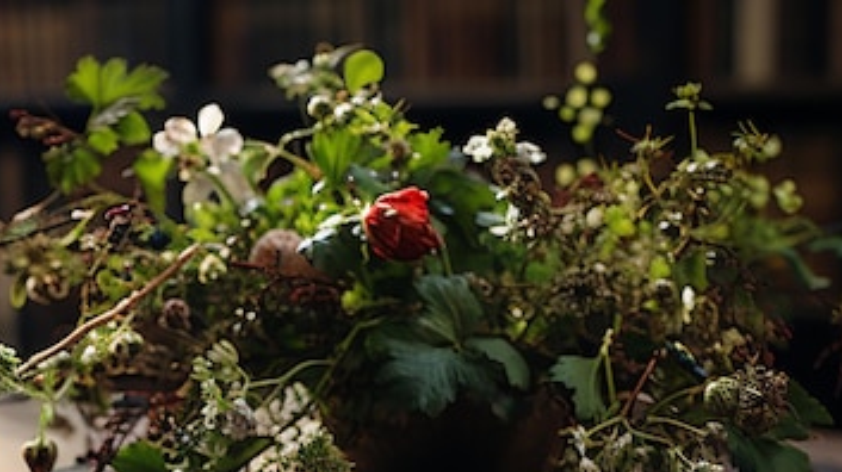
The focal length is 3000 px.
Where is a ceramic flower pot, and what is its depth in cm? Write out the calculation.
Position in the image: (463, 454)
Opposite edges: (356, 466), (559, 442)
Span in pixels = √((559 − 356)² + (466 − 442)²) = 204 px
Actual span ≈ 7.9 cm
Depth = focal length × actual span / span in pixels = 3000 × 7.9 / 204 = 116.2 cm
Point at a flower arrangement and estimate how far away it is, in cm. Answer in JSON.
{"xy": [406, 299], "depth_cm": 113.8}
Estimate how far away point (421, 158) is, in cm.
115.5
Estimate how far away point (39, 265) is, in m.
1.255
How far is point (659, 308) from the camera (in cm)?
112.9
